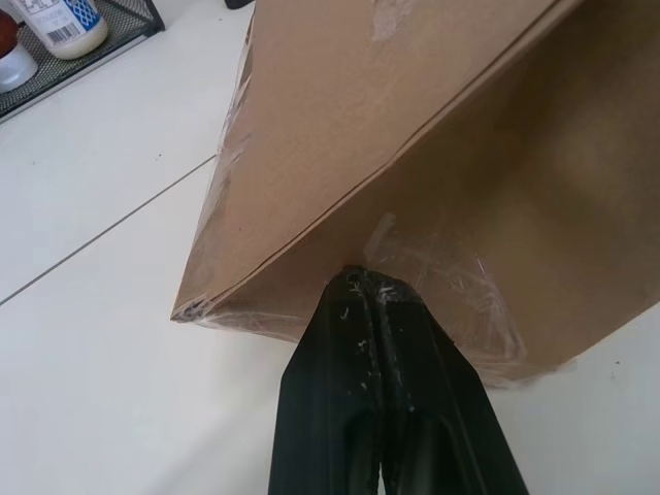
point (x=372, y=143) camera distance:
7.2 cm
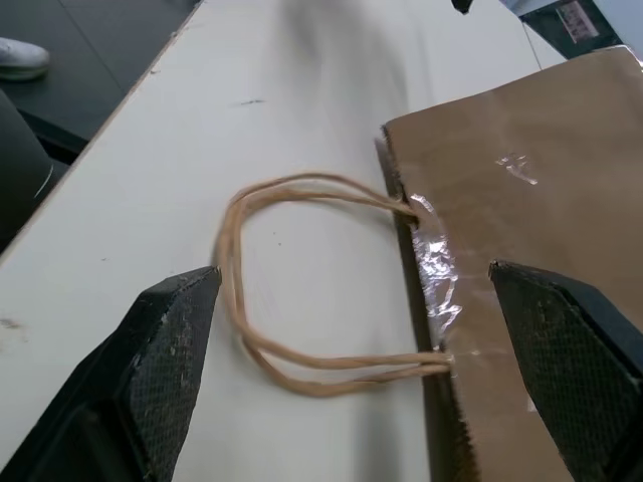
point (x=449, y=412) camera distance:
14.5 cm
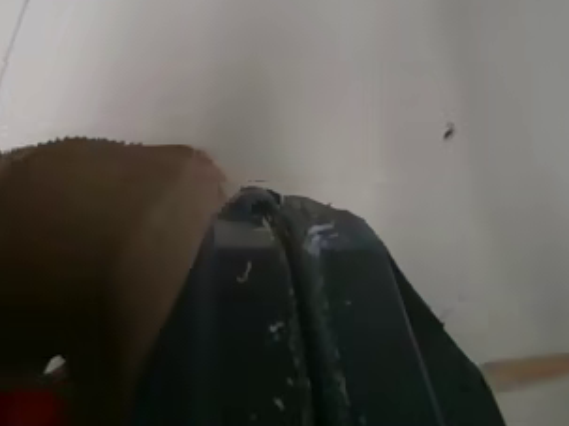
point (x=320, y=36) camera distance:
25.2 cm
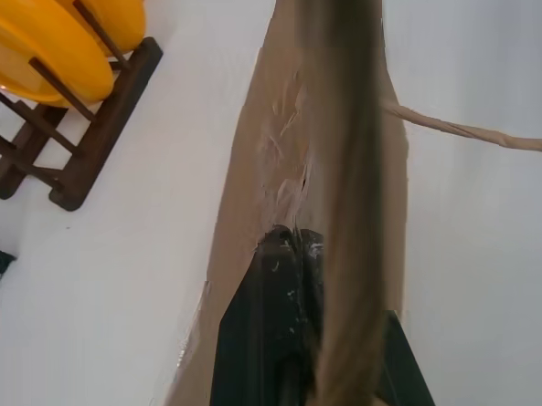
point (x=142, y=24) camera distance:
35.3 cm
